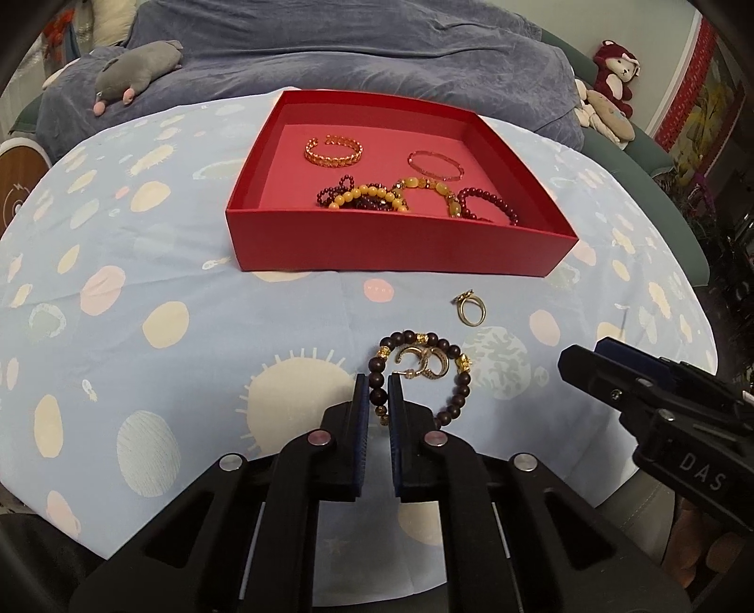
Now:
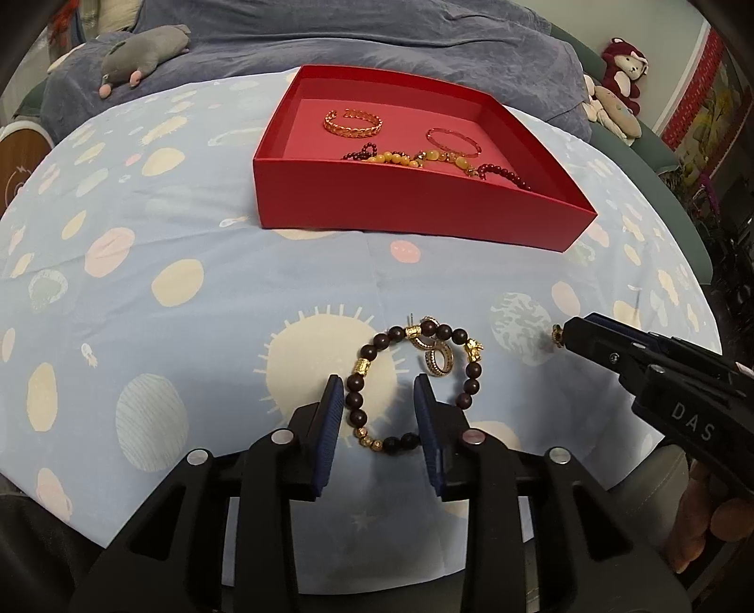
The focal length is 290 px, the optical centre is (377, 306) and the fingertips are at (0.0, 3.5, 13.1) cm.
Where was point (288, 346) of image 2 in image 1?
[265, 388]
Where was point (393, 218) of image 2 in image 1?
[367, 257]
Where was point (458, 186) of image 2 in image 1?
[430, 226]
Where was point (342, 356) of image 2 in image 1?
[315, 398]
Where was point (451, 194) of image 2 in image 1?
[425, 233]
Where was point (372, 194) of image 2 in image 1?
[343, 239]
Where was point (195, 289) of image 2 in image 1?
[181, 332]
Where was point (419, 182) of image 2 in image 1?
[392, 225]
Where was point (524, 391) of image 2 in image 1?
[495, 424]
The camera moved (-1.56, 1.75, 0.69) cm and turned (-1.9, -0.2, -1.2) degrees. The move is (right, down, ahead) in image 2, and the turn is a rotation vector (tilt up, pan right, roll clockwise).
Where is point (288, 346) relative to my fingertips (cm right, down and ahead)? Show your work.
Same point in image 1: (265, 388)
Lens distortion: too large to triangulate
Estimated depth ≈ 13.3 cm
Right of the camera ≈ -4.3 cm
Down from the camera ≈ 1.9 cm
Offset = (right, down, depth) - fingertips = (-4.3, 1.9, 13.3) - (0.0, 3.5, 13.1) = (-4.3, -1.6, 0.2) cm
Between the fingers? maybe
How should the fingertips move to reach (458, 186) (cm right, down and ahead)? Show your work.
Same point in image 1: (430, 226)
Lens distortion: too large to triangulate
Estimated depth ≈ 15.0 cm
Right of the camera ≈ 4.6 cm
Down from the camera ≈ -6.8 cm
Offset = (right, down, depth) - fingertips = (4.6, -6.8, 15.0) - (0.0, 3.5, 13.1) = (4.6, -10.3, 1.9) cm
Between the fingers? no
